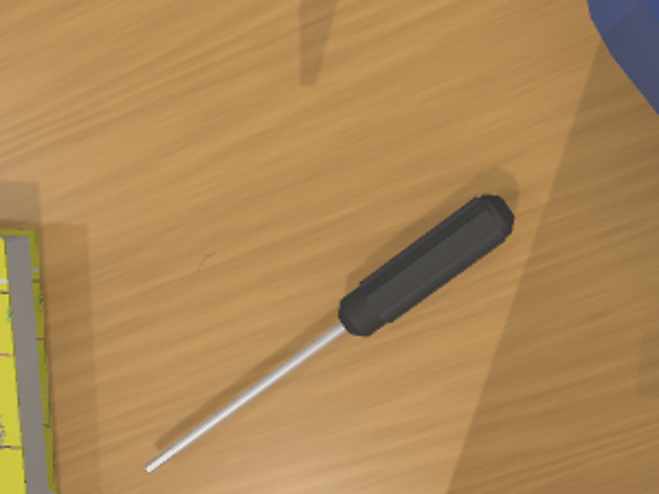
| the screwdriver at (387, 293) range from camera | 19.6 cm. |
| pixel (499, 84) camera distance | 20.0 cm. |
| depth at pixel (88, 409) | 22.4 cm. |
